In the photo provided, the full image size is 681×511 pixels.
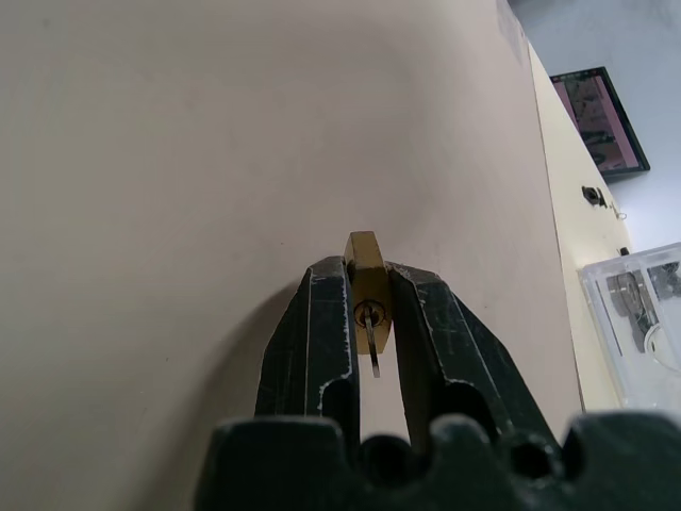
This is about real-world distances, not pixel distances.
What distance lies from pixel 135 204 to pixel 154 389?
0.129 feet

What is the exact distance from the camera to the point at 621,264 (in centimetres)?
35.6

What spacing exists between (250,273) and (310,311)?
0.129 feet

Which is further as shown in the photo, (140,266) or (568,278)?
(568,278)

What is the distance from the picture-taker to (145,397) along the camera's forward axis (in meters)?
0.08

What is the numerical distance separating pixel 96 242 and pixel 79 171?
1.5 cm

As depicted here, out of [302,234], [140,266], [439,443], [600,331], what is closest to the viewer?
[439,443]

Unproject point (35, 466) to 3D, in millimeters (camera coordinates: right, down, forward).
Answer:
(-48, 34, 67)

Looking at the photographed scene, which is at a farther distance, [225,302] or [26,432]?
[225,302]

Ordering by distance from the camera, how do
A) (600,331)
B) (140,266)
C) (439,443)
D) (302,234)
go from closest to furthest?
(439,443)
(140,266)
(302,234)
(600,331)

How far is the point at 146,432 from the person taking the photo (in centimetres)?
7.9

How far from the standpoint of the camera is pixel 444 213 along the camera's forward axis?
0.664 feet

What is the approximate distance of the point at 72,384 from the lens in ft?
0.24

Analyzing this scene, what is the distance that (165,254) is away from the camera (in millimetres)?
92

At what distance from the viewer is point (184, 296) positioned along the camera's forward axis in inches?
3.64

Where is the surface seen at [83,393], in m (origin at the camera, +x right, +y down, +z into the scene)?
(-0.045, 0.025, 0.074)

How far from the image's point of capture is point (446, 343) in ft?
0.22

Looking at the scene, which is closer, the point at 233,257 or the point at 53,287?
the point at 53,287

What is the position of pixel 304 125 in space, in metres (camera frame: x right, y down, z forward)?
(-0.010, -0.045, 0.144)

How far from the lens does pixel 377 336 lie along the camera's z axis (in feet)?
0.32

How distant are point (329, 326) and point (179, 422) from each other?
0.04m

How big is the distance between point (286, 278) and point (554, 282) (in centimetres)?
28.8
